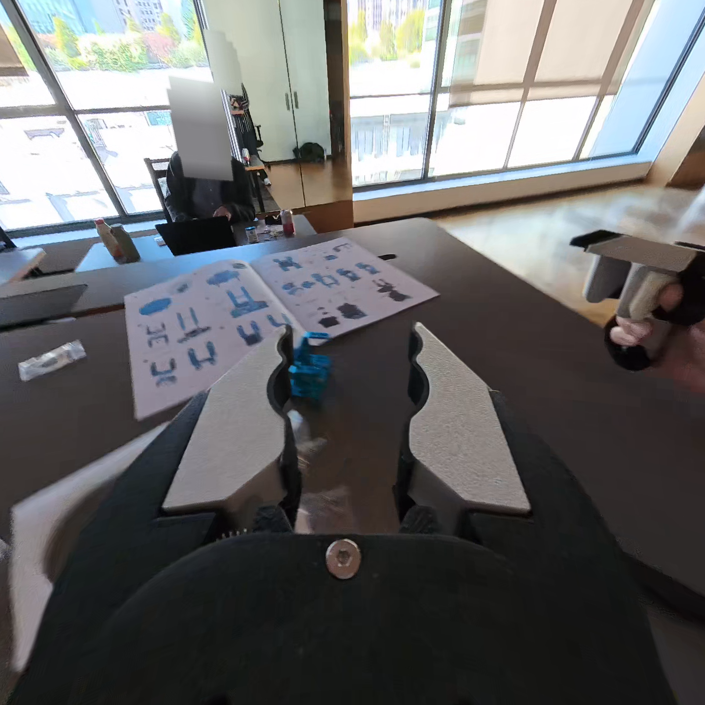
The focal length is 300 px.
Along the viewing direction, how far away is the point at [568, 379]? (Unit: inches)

12.7 in

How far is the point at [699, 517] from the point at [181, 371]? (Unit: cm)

48.5 cm

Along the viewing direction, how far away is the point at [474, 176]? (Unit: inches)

152.6 in

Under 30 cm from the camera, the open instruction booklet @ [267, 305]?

no

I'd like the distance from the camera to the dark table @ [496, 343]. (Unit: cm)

37.0 cm

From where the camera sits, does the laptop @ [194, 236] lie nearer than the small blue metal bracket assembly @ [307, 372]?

no

